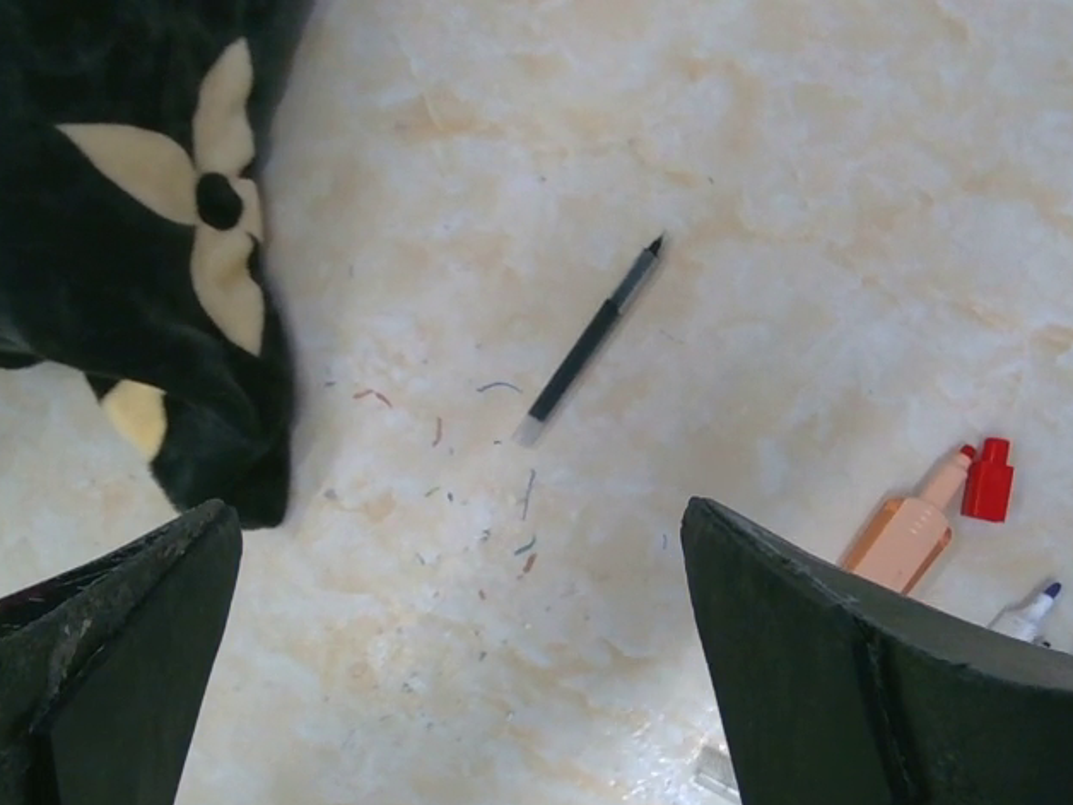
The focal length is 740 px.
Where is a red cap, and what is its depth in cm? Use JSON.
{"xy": [990, 474], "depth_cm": 29.6}
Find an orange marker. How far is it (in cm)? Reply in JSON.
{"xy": [899, 546], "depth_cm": 30.0}
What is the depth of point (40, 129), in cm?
28.8
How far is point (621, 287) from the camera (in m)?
0.35
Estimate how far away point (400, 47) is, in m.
0.41
